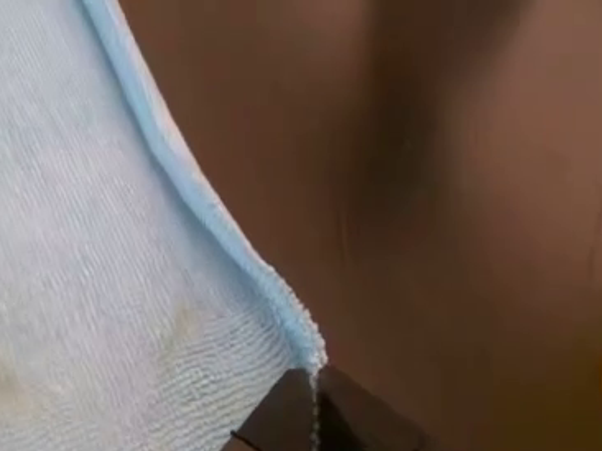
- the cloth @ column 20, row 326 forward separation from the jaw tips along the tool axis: 5.3 cm
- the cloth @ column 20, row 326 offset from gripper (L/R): 8.3 cm left
